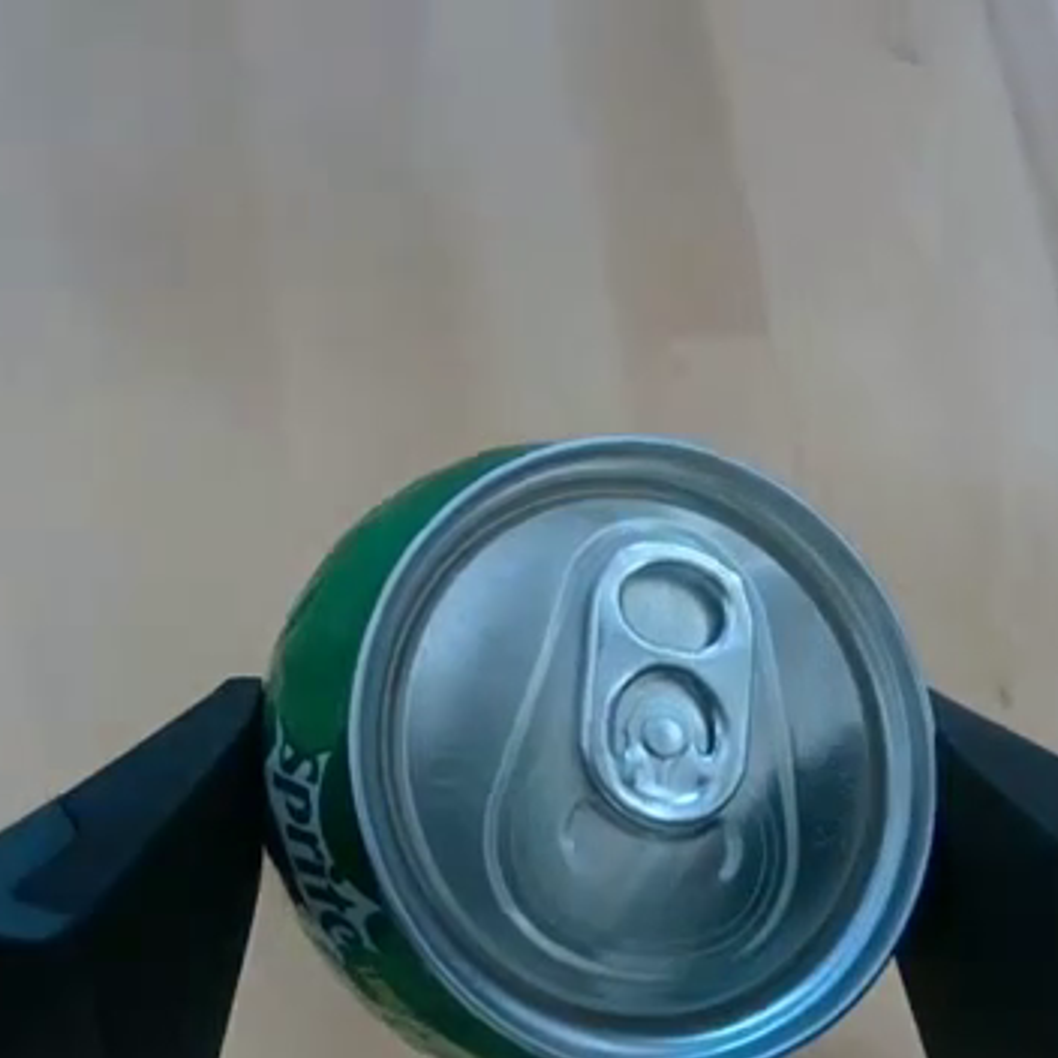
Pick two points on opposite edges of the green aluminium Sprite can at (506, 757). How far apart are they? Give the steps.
Actual span ≈ 5.7 cm
Edge pixels: (269, 757), (933, 757)
Apparent span = 933 - 269 = 664 px
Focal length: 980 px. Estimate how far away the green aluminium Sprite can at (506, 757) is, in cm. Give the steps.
Distance = focal length * actual span / apparent span = 980 * 5.7 / 664 = 8.4 cm
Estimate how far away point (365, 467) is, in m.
0.259
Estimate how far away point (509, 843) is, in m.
0.079
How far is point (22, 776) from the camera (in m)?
0.235
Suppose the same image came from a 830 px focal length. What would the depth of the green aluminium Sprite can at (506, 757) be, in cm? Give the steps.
Distance = focal length * actual span / apparent span = 830 * 5.7 / 664 = 7.1 cm
